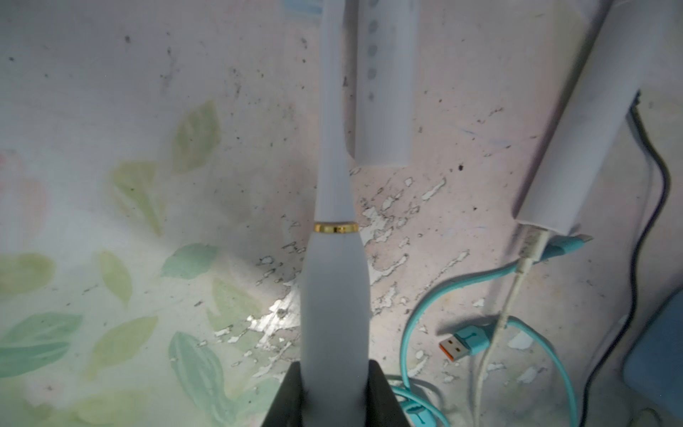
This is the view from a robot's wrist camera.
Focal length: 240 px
**Question:** Determine whether the point at [134, 291] or the point at [365, 403] is closer to the camera. Use a full sentence.
**Answer:** When the point at [134, 291] and the point at [365, 403] are compared by distance to the camera, the closer is the point at [365, 403].

**Question:** How far away does the point at [542, 24] sit from the point where this was shot? Use a full sentence.
**Answer:** The distance between the lens and the point at [542, 24] is 12 cm.

**Question:** Given 4 cm, is the point at [133, 30] nearer the camera than that? Reply YES or NO.
**Answer:** NO.

**Question:** Distance from the point at [421, 220] to the point at [133, 30]? Use a full sentence.
**Answer:** From the point at [133, 30] to the point at [421, 220] it is 15 cm.

